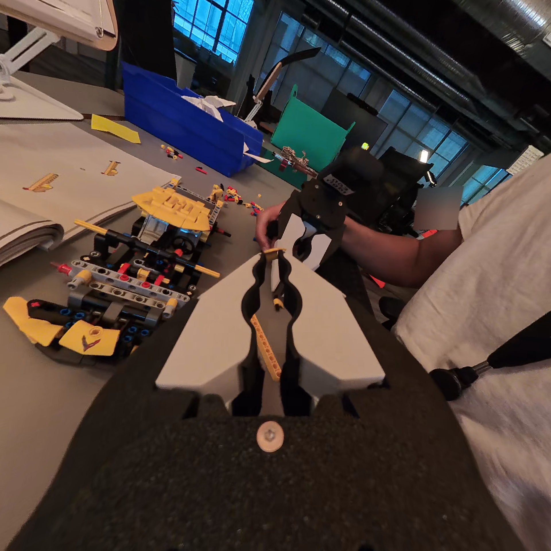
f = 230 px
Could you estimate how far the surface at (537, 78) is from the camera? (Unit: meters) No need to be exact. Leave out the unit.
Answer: 3.60
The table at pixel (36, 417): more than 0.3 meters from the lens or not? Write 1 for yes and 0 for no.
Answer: 0
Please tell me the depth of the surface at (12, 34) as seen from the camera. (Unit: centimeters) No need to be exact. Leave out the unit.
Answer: 151
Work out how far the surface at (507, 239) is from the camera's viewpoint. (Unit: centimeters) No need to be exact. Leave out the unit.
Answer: 28
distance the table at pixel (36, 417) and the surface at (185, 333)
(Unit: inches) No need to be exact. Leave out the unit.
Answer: 5
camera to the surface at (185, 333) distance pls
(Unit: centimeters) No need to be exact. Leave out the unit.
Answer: 8
